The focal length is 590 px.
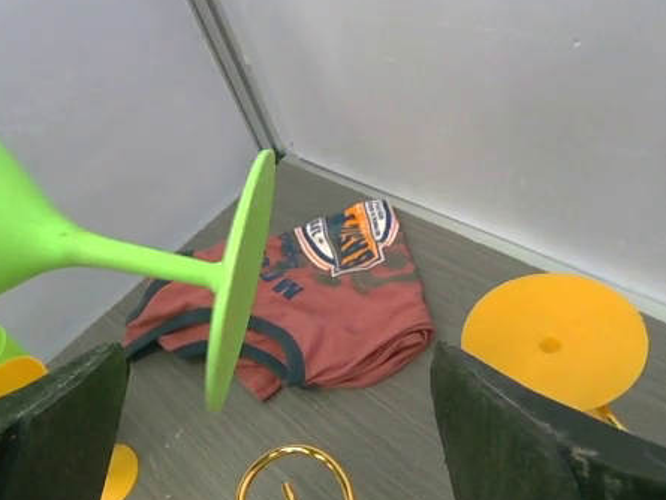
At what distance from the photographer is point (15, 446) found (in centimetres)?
8.5

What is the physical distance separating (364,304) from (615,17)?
332 millimetres

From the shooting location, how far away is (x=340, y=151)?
0.804 meters

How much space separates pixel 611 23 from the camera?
42.5 cm

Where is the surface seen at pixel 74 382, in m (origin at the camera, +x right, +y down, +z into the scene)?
(-0.051, 0.026, 0.110)

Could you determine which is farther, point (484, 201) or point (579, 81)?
point (484, 201)

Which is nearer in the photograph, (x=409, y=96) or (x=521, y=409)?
(x=521, y=409)

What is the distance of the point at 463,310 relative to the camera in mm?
602

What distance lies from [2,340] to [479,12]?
52.1 cm

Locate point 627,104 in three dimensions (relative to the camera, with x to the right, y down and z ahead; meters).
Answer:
(0.217, -0.107, 0.457)

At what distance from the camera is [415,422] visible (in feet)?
1.743

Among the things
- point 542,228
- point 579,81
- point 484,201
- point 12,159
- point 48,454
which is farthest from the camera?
point 484,201

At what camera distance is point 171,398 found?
630 millimetres

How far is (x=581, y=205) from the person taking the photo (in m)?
0.556

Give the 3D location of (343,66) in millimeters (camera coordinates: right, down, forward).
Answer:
(10, -204, 672)

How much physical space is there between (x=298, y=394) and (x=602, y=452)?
1.724ft

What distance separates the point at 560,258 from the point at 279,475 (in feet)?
1.168

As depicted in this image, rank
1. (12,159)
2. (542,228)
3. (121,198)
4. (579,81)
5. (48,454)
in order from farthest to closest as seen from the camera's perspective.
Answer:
(121,198) > (542,228) > (579,81) > (12,159) > (48,454)

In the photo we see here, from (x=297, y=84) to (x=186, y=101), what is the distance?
158mm

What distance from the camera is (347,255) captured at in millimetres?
680

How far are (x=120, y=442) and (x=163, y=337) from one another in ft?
0.406

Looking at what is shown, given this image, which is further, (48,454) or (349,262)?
(349,262)

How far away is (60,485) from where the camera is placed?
10.2 cm
